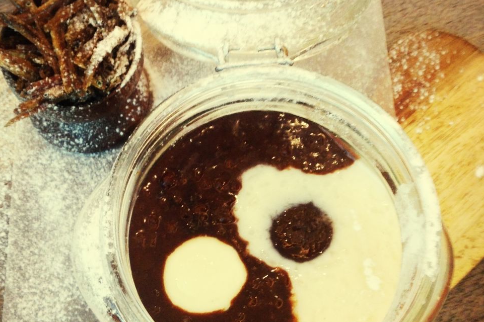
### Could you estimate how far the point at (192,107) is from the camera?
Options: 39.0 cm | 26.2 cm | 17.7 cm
26.2 cm

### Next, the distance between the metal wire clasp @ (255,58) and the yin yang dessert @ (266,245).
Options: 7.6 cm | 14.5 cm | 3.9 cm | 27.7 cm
7.6 cm

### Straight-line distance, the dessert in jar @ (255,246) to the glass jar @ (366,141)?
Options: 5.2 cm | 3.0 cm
5.2 cm

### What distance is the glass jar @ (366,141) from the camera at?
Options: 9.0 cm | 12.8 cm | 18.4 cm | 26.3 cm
26.3 cm

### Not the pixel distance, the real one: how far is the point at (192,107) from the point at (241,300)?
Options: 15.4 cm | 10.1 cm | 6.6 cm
6.6 cm

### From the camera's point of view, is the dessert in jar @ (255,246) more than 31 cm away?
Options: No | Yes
No

